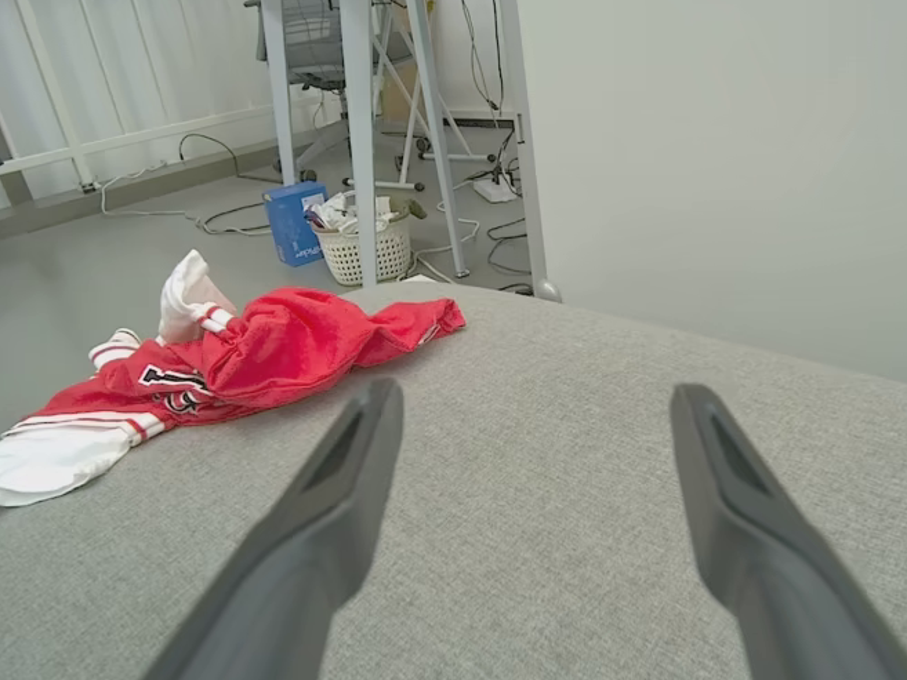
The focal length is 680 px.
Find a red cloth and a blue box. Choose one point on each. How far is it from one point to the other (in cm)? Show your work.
Red cloth: at (301, 335), depth ≈ 42.2 cm
Blue box: at (289, 200), depth ≈ 173.7 cm
Difference across the image ≈ 56.3 cm
Depth difference = 173.7 − 42.2 = 131.5 cm
Distance = √(difference across the image² + depth difference²) = √(56.3² + 131.5²) = 143.0 cm
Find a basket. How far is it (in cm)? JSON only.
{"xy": [338, 242], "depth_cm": 159.7}
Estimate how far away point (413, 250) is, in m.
1.80
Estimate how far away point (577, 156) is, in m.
0.75
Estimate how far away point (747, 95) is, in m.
0.59
